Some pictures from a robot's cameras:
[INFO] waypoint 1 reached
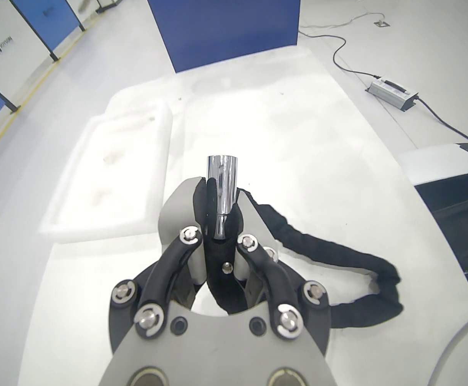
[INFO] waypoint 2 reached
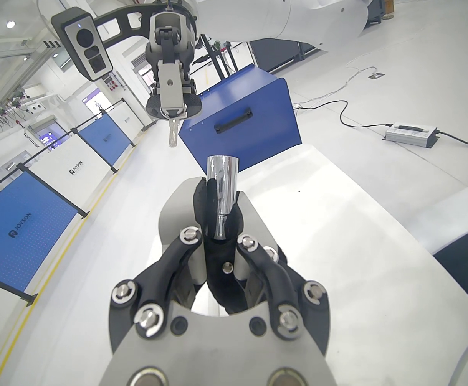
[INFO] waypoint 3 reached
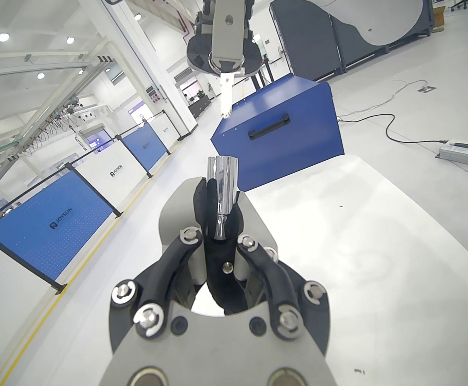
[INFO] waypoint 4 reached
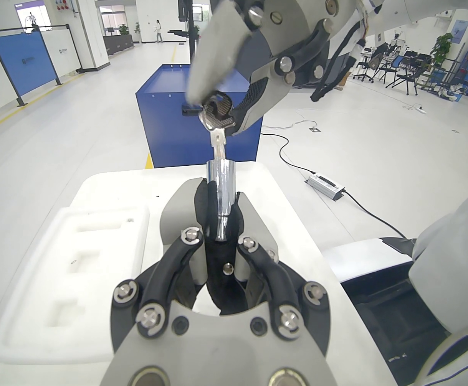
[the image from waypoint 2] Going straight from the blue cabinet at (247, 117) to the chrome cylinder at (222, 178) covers 59 cm.
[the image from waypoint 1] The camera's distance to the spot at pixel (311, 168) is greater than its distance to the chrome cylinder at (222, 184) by 20 cm.
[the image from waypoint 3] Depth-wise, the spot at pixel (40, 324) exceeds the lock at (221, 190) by 156 cm.
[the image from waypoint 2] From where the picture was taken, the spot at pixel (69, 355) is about 111 cm away.
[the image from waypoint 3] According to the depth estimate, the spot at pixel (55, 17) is 326 cm from the camera.
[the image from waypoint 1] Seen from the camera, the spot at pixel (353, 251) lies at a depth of 22 cm.
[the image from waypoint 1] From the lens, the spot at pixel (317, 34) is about 181 cm away.
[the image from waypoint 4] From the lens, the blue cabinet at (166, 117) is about 58 cm away.
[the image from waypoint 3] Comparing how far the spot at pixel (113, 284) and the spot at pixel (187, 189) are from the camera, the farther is the spot at pixel (113, 284).
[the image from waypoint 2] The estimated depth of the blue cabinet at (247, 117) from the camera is 64 cm.
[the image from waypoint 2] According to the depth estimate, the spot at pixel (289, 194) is 52 cm from the camera.
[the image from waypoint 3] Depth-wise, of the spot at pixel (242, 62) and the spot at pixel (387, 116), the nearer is the spot at pixel (242, 62).
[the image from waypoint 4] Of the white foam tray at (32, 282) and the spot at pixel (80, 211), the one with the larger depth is the spot at pixel (80, 211).
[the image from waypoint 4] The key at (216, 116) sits 11 cm from the camera.
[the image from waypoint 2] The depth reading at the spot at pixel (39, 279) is 201 cm.
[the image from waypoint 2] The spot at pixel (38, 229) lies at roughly 221 cm from the camera.
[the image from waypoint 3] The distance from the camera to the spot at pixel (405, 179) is 115 cm.
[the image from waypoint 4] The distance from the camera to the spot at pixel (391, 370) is 48 cm.
